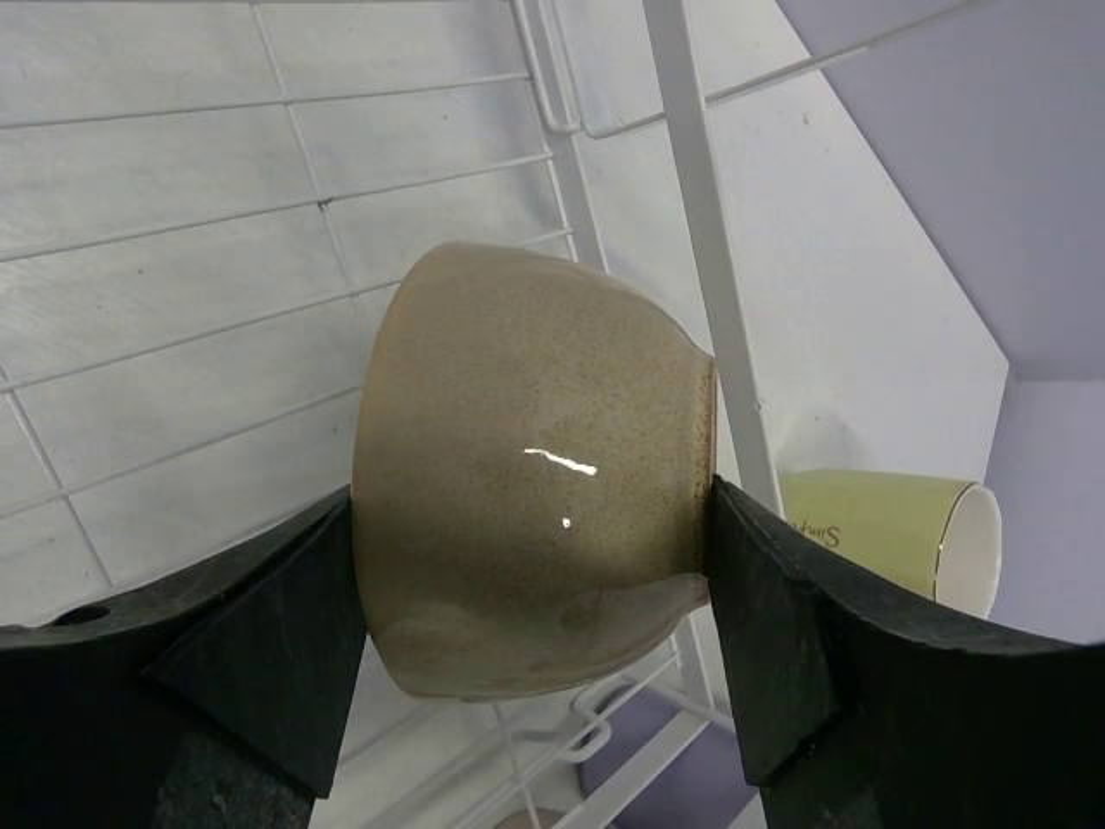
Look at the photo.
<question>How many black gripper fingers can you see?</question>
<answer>You can see two black gripper fingers.</answer>
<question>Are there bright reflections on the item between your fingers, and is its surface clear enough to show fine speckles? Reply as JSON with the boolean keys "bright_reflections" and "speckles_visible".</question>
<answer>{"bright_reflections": true, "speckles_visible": true}</answer>
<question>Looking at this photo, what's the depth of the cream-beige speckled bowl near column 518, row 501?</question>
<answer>121 mm</answer>
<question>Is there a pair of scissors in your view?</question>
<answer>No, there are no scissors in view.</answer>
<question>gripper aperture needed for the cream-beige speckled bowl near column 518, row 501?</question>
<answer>70 mm</answer>
